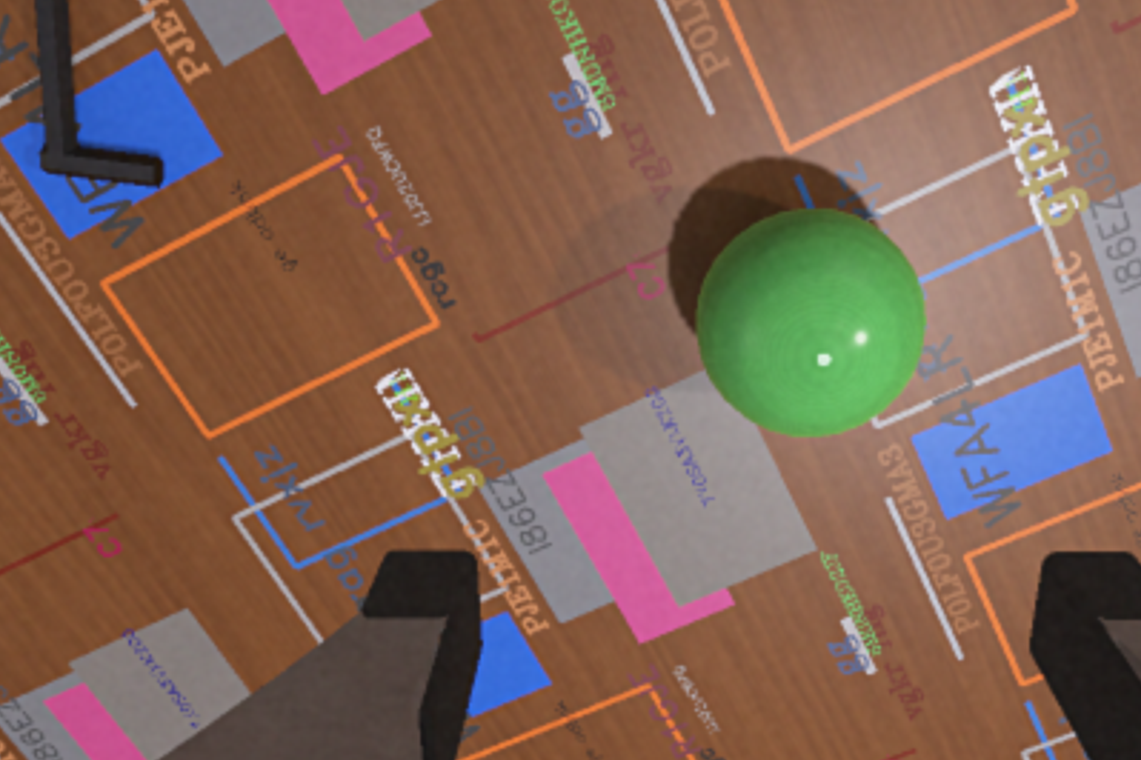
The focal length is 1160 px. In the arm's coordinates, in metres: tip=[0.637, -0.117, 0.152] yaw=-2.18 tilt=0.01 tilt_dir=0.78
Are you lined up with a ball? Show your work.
Ball: pixel (810, 321)
Going straight down, the gripper lands at: (696, 181)
Offset right in the picture ~ 0.025 m
Offset up in the picture ~ -0.022 m
Picture right, in the arm's axes = (cos(yaw), sin(yaw)) = (cos(-2.18), sin(-2.18)) = (-0.572, -0.820)
Picture up, in the arm's axes = (-sin(yaw), cos(yaw)) = (0.820, -0.572)
Move = offset right * picture right + offset up * picture up = 0.025 * (-0.572, -0.820) + (-0.022) * (0.820, -0.572) = (-0.032, -0.008) m
Target = tip + move = (0.637, -0.117) + (-0.032, -0.008) = (0.605, -0.125) m
Length of the move = sqrt((-0.032)**2 + (-0.008)**2) = 0.033 m
Lined up (within 0.02 m)? 0.033 >= 0.02, so no
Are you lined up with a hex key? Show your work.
Hex key: pixel (61, 87)
Going straight down, the gripper lands at: (696, 181)
Offset right in the picture ~ -0.160 m
Offset up in the picture ~ 0.024 m
Picture right, in the arm's axes = (cos(yaw), sin(yaw)) = (cos(-2.18), sin(-2.18)) = (-0.572, -0.820)
Picture up, in the arm's axes = (-sin(yaw), cos(yaw)) = (0.820, -0.572)
Move = offset right * picture right + offset up * picture up = -0.160 * (-0.572, -0.820) + 0.024 * (0.820, -0.572) = (0.111, 0.117) m
Target = tip + move = (0.637, -0.117) + (0.111, 0.117) = (0.748, 0.000) m
Length of the move = sqrt(0.111**2 + 0.117**2) = 0.161 m
Lined up (within 0.02 m)? 0.161 >= 0.02, so no
